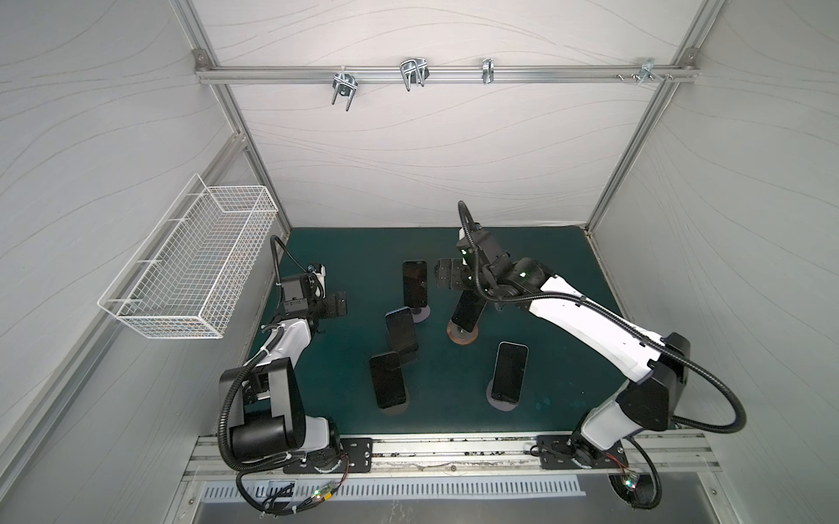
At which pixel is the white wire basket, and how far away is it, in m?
(192, 273), 0.704 m
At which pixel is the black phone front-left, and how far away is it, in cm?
(386, 370), 75.0 cm
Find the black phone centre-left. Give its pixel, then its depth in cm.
(400, 327), 82.2 cm
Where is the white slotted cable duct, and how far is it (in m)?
(280, 494), 0.721 m
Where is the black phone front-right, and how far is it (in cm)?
(506, 379), 79.2 cm
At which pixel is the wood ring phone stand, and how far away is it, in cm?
(459, 336), 95.0 cm
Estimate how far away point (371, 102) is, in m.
0.90
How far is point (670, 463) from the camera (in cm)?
74.4
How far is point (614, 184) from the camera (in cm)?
110.3
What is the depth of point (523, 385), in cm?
77.4
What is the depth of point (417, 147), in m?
1.00
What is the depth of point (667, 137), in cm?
90.3
